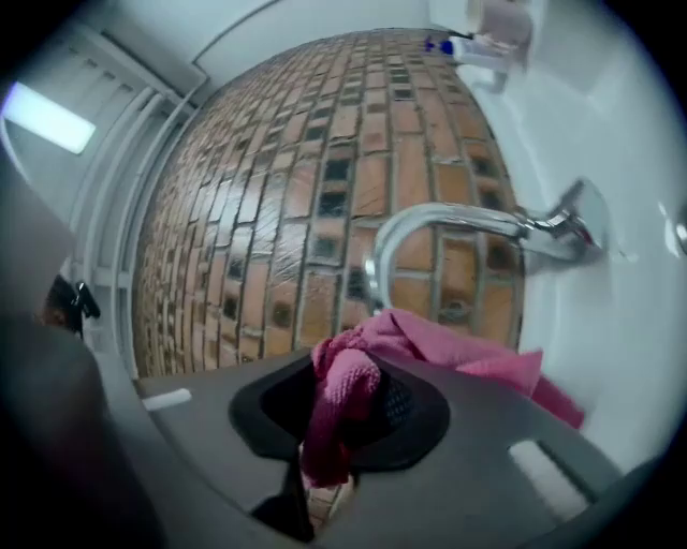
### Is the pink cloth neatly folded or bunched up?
The pink cloth is bunched up and draped loosely.

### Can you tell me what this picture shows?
A wide-angle view shows a dark gripper with a pink cloth, a curved chrome fixture on a white surface, and a reddish-brown brick-patterned surface behind.

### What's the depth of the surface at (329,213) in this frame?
9.3 in

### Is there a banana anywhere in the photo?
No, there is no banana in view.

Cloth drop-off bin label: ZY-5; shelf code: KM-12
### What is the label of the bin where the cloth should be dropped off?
ZY-5

